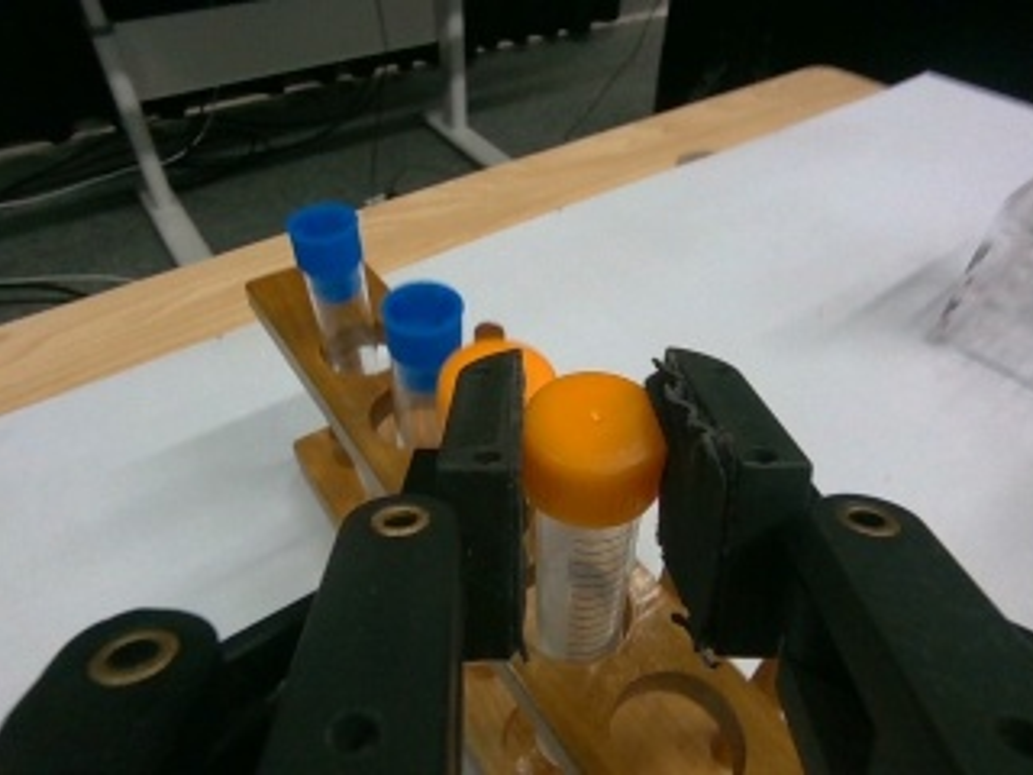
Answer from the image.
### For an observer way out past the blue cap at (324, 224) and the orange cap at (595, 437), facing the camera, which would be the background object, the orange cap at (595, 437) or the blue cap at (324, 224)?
the orange cap

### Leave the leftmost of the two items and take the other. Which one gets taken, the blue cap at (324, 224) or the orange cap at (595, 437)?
the orange cap

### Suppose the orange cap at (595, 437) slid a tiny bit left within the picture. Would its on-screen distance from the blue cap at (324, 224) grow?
no

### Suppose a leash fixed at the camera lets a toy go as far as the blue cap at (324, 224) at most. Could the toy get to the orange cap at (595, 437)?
yes

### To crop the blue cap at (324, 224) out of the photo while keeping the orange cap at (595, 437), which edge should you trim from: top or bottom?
top

